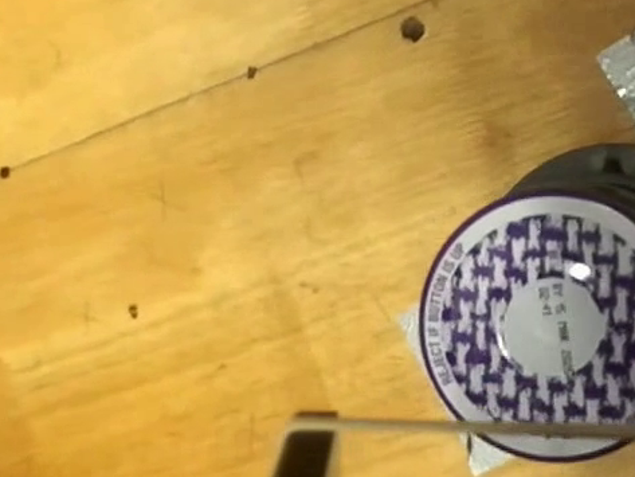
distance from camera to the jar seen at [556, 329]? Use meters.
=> Around 0.217 m.
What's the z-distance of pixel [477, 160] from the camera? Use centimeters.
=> Around 37.0 cm.
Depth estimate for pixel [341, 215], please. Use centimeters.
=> Around 39.3 cm.
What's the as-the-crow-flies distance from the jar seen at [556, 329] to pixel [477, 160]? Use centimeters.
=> Around 16.1 cm.
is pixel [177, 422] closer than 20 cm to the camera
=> No.
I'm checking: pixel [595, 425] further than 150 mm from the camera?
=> Yes.
